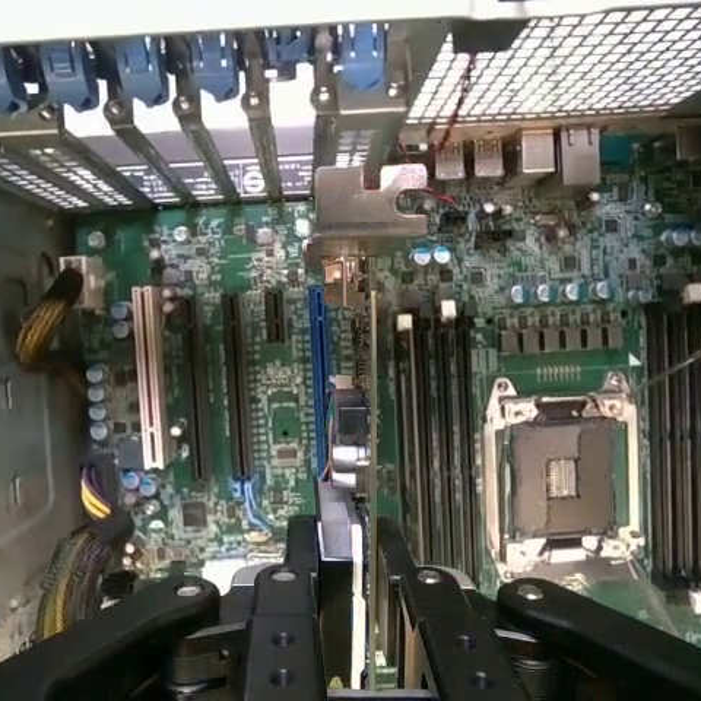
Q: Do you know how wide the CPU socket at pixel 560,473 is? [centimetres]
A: about 7.7 cm
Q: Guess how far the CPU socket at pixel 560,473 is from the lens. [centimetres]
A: about 28.0 cm
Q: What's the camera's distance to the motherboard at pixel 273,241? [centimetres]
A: about 27.7 cm
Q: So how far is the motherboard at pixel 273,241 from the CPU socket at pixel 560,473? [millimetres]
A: about 180 mm
